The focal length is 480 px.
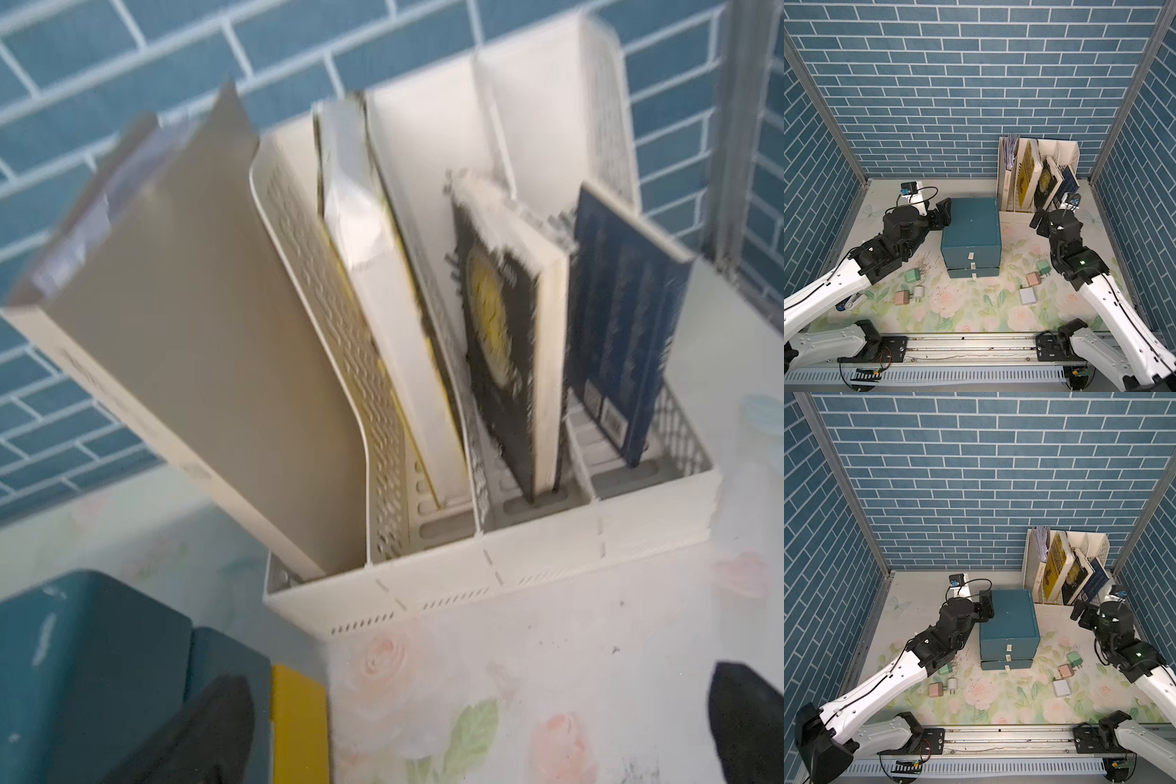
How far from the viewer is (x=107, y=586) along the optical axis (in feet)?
0.780

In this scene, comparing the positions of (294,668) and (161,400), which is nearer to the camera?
(161,400)

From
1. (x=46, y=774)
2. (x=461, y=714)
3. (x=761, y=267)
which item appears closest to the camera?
(x=46, y=774)

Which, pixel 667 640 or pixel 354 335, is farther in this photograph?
pixel 354 335

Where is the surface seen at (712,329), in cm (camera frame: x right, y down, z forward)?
(34.1, -6.1, 46.2)

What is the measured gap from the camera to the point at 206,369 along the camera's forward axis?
278mm

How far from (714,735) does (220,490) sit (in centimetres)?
25.7

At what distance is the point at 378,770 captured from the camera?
0.338 meters

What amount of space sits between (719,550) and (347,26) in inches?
19.23

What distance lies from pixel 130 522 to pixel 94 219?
475mm

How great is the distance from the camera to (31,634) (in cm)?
23.1

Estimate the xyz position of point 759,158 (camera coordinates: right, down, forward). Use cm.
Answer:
(38.8, -23.0, 45.7)

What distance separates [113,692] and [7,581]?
21.93 inches

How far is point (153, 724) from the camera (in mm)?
233

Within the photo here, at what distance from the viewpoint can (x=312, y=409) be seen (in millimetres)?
370

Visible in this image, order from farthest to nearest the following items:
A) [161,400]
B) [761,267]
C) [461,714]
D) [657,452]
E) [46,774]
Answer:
[761,267]
[657,452]
[461,714]
[161,400]
[46,774]

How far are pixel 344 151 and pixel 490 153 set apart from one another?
14.1 cm

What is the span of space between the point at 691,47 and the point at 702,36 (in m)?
0.013

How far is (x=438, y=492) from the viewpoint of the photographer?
419mm

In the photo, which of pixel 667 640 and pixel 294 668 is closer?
pixel 667 640

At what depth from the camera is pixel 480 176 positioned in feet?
1.193

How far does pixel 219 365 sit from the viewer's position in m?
0.288

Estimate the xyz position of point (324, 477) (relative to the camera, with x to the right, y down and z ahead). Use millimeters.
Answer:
(-47, 61, 371)
